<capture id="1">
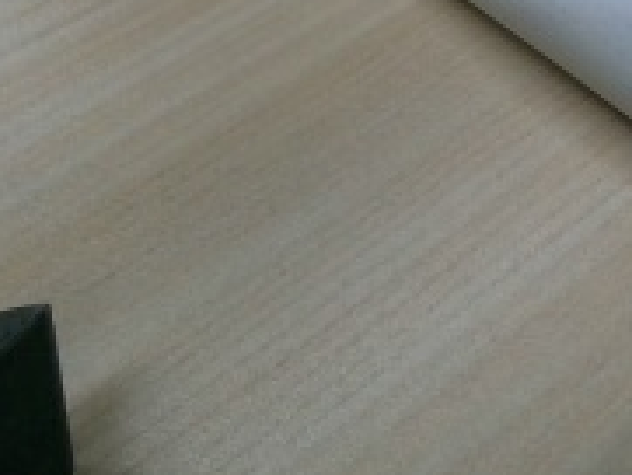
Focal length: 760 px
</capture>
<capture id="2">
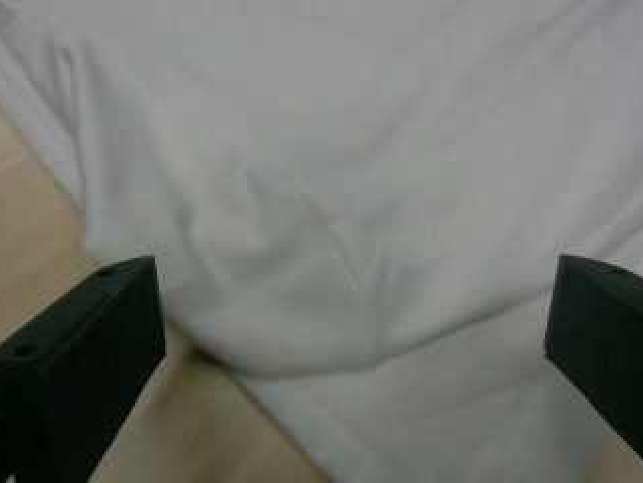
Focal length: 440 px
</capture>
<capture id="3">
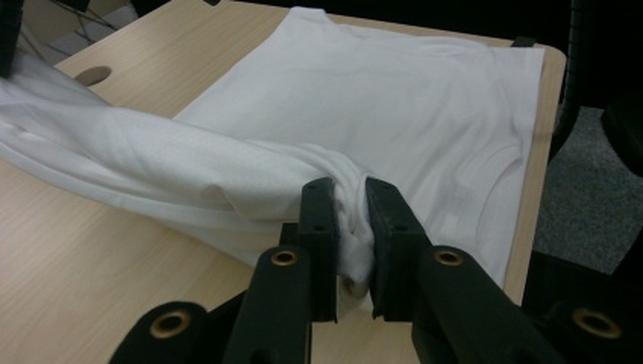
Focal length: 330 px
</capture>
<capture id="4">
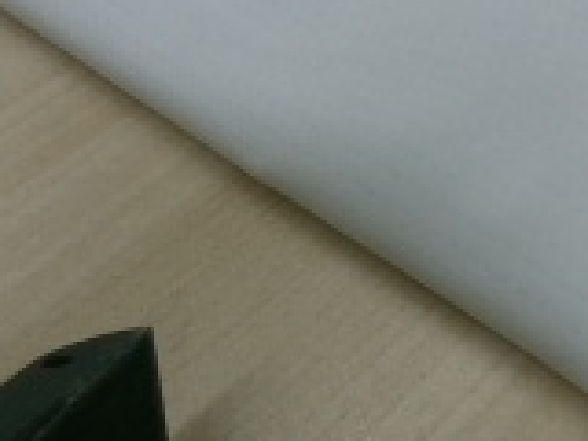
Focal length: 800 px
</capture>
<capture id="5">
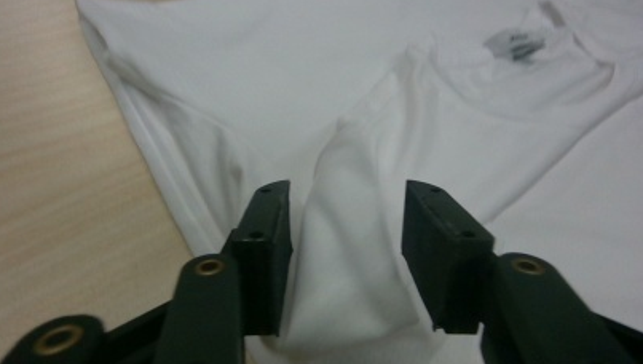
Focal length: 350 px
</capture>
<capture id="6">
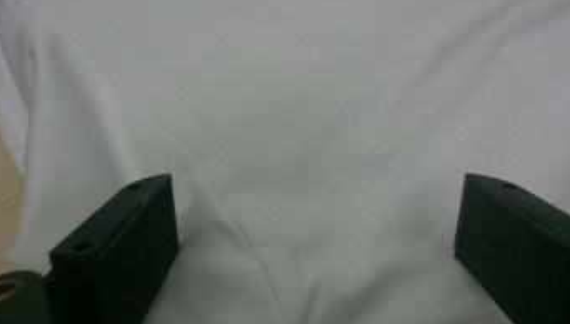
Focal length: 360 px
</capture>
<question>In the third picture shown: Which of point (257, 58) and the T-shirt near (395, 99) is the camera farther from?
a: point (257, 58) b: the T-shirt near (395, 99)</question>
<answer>a</answer>
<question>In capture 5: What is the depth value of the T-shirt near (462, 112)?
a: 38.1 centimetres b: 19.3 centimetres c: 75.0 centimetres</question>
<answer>b</answer>
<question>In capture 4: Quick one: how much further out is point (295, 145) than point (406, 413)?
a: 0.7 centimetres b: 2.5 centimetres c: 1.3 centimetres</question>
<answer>b</answer>
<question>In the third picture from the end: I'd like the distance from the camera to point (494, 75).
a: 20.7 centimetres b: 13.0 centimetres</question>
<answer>b</answer>
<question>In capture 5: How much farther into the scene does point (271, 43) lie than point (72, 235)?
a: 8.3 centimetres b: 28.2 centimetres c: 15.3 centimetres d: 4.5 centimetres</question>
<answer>a</answer>
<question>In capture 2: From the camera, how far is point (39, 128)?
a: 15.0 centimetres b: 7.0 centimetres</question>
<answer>a</answer>
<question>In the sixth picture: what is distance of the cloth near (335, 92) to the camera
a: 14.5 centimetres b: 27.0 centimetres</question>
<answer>a</answer>
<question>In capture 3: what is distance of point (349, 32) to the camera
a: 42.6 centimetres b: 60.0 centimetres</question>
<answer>a</answer>
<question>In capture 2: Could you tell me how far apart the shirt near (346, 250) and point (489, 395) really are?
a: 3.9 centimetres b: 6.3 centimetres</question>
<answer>b</answer>
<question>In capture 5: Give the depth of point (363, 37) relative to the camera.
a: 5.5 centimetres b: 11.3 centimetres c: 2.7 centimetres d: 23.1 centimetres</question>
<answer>d</answer>
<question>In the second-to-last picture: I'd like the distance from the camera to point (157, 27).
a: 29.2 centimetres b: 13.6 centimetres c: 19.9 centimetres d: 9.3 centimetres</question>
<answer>c</answer>
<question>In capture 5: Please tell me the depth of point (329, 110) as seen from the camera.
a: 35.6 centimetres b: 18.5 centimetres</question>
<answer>b</answer>
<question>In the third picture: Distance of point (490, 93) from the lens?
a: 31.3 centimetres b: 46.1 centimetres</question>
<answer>a</answer>
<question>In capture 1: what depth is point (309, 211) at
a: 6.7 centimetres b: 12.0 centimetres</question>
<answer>b</answer>
